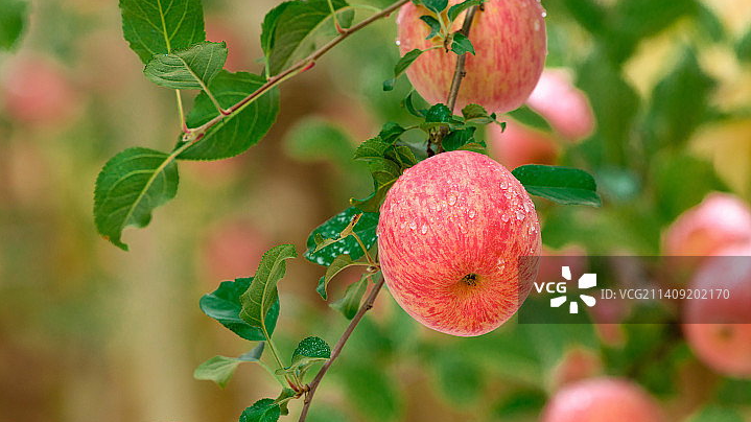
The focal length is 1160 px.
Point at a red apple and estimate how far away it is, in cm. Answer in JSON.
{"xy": [459, 242], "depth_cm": 52.7}
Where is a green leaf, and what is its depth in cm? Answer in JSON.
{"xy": [161, 9], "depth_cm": 56.6}
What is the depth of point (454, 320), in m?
0.55
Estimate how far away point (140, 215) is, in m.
0.60
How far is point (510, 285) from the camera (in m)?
0.54
